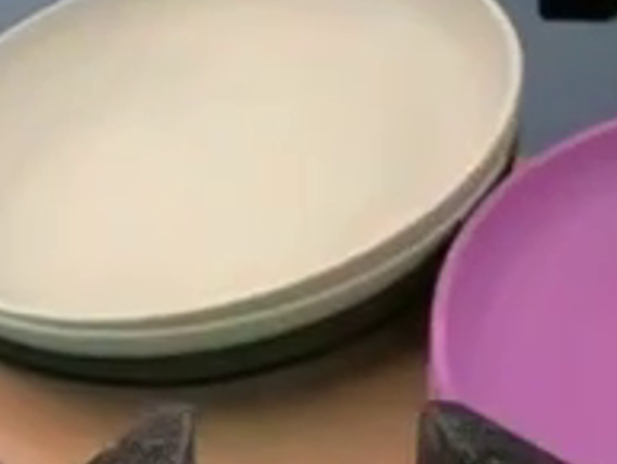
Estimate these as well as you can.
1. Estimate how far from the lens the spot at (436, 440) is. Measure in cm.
9.8 centimetres
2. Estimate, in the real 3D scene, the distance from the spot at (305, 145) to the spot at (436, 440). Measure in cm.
25.4 centimetres
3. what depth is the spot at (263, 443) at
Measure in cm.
29.0 centimetres
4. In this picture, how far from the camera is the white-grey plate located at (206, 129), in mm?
364 millimetres
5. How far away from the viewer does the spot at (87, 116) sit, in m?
0.370 metres
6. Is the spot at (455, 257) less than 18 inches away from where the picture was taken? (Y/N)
Y
